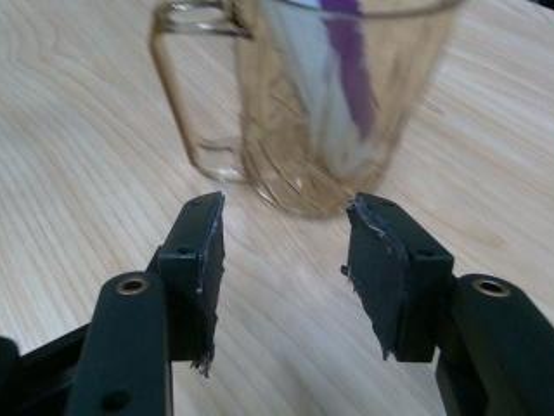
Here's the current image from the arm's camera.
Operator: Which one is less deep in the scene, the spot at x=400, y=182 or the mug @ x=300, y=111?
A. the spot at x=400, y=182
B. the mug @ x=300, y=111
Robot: B
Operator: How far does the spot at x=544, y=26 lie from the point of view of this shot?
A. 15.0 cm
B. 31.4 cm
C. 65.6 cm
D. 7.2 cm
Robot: B
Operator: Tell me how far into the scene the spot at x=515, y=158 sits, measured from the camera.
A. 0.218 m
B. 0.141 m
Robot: A
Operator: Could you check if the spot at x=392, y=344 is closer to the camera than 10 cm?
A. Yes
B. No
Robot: A
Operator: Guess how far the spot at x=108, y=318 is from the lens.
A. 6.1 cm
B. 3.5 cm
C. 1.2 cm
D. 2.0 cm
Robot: A
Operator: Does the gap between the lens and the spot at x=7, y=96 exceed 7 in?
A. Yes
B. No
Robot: A
